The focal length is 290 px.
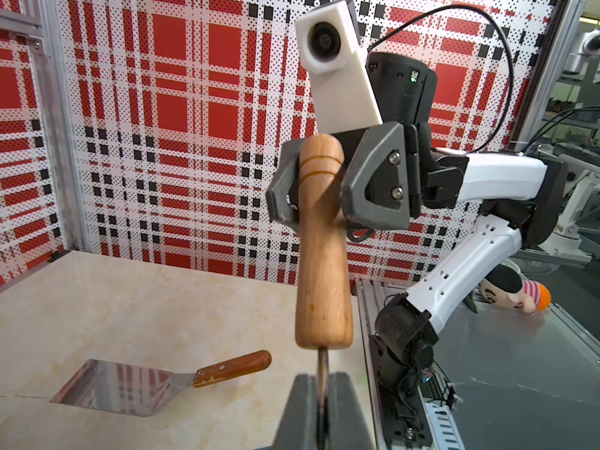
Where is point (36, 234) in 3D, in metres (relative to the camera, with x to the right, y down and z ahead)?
(-0.602, 0.020, 0.715)

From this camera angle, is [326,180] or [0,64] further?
[0,64]

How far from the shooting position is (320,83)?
0.691ft

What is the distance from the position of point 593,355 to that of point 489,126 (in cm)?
54.4

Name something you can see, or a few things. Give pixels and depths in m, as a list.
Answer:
- spatula (122,386): 0.452 m

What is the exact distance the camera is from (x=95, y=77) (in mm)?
684

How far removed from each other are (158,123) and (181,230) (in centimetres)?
25.0

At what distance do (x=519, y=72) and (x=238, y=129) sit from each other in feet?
2.064

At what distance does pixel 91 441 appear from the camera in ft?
1.257

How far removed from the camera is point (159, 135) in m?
0.716

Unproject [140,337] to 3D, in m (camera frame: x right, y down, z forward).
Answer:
(-0.279, 0.186, 0.536)

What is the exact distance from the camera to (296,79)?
25.43 inches

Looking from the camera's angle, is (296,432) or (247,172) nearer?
(296,432)

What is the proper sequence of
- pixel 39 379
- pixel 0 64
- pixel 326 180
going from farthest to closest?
pixel 0 64
pixel 39 379
pixel 326 180

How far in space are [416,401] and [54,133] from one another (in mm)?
916

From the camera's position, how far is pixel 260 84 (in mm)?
657

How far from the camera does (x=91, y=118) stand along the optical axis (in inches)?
28.21

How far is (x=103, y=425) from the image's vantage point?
1.316ft
